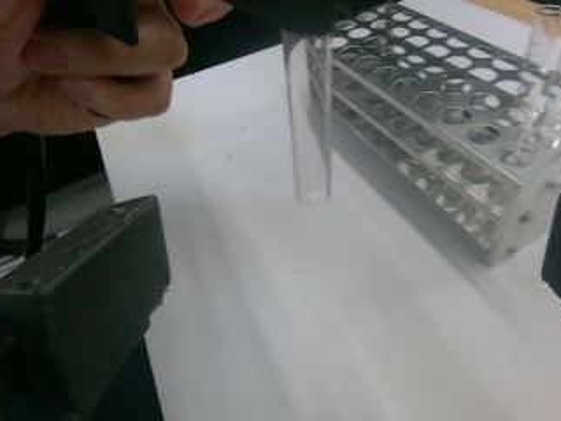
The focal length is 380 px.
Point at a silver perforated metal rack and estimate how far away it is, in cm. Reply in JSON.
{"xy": [479, 135], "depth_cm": 21.7}
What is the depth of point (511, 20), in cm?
47.3
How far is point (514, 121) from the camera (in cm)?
22.0
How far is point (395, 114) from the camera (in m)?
0.271
